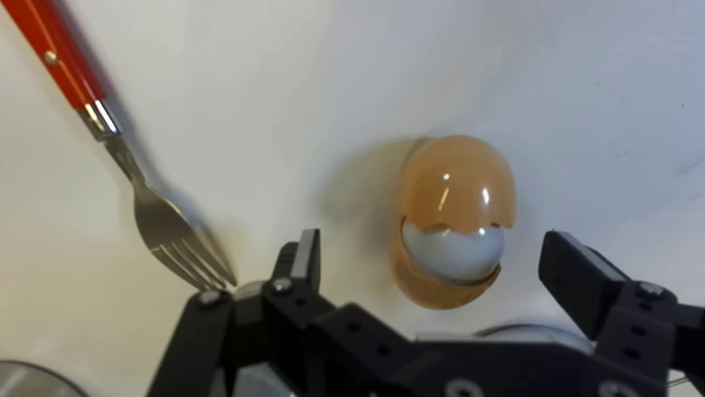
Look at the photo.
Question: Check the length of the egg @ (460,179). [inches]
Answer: 2.7 inches.

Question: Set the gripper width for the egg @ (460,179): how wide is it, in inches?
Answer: 1.4 inches.

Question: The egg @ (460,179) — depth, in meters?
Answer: 0.141 meters.

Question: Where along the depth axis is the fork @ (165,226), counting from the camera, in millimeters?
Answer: 184 millimeters.

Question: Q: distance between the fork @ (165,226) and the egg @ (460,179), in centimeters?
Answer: 13.1 centimeters.

